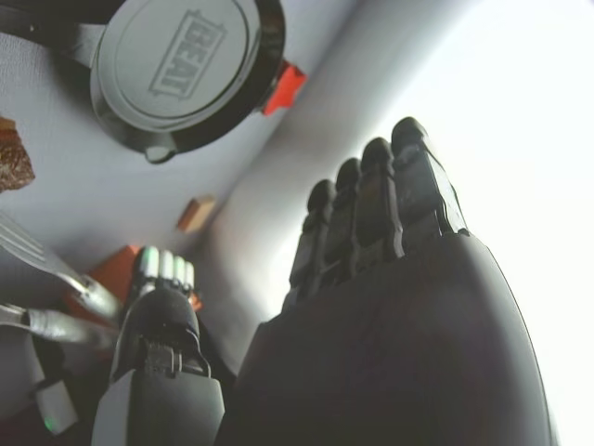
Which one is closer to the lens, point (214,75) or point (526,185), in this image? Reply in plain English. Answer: Point (214,75) is the nearer one.
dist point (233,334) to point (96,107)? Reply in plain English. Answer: Just about 44.4 centimetres.
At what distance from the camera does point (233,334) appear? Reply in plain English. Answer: About 54.6 centimetres from the camera.
